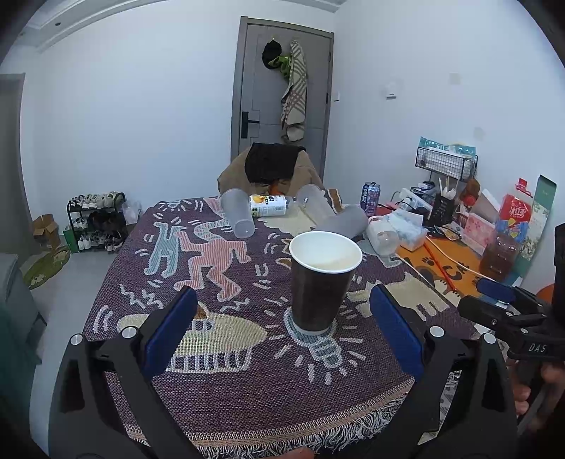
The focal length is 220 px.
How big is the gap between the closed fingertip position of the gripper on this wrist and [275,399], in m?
0.177

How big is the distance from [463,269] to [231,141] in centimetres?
179.7

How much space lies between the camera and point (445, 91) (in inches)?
27.10

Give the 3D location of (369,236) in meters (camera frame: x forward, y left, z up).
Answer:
(0.527, -0.224, -0.024)

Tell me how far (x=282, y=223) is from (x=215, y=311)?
0.356m

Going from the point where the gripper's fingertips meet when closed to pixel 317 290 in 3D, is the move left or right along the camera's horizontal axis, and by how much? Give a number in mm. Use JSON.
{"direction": "right", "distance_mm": 40}

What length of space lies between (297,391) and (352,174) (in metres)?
1.637

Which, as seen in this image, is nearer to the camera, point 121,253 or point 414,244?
point 121,253

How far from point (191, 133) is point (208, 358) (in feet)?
5.828

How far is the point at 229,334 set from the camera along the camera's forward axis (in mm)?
277

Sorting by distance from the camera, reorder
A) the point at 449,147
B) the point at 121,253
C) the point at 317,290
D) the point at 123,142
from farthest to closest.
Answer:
the point at 123,142 → the point at 449,147 → the point at 121,253 → the point at 317,290

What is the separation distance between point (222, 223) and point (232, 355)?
40.5 cm

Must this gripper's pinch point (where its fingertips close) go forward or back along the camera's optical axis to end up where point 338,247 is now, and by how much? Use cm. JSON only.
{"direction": "forward", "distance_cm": 14.7}

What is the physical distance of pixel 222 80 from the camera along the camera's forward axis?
4.788 feet

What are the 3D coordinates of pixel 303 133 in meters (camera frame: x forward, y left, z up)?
(1.737, -0.178, 0.796)

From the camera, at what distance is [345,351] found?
262 mm

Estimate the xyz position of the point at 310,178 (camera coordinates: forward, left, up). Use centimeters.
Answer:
(107.0, -14.0, 24.1)

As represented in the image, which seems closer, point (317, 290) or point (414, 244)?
point (317, 290)

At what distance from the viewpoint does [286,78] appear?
1.572m

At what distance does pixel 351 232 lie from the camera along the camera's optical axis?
523 mm

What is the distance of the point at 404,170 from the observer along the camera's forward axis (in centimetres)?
109.3

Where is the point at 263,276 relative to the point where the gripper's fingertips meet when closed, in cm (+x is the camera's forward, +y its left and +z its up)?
(27.2, 3.6, -6.0)

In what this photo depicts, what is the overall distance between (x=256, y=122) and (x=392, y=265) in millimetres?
1661

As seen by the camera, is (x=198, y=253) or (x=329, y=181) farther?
(x=329, y=181)

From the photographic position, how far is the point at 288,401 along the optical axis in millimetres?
192

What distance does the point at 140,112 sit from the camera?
4.409 ft

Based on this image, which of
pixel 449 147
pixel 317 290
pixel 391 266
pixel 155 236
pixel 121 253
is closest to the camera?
pixel 317 290
